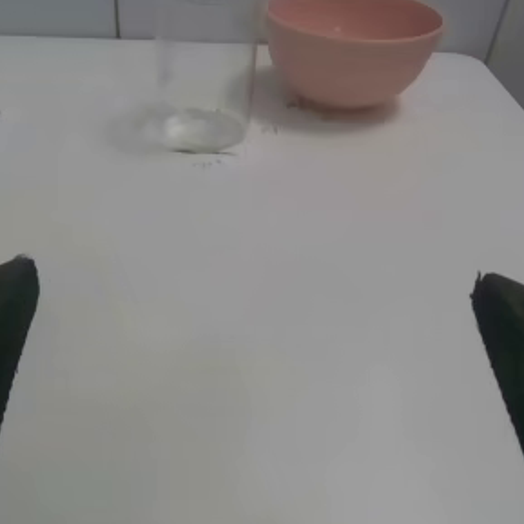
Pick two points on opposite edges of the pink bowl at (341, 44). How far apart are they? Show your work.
True span ≈ 12.7 cm
Opposite edges: (269, 48), (434, 48)
Span in pixels = 434 - 269 = 165 px
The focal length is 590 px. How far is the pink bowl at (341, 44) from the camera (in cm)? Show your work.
Depth = focal length × true span / span in pixels = 590 × 12.7 / 165 = 45.4 cm
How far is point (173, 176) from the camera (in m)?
0.423
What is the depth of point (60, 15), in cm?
61.9
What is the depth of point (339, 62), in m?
0.445
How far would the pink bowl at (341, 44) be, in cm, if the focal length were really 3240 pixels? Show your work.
Depth = focal length × true span / span in pixels = 3240 × 12.7 / 165 = 249.4 cm
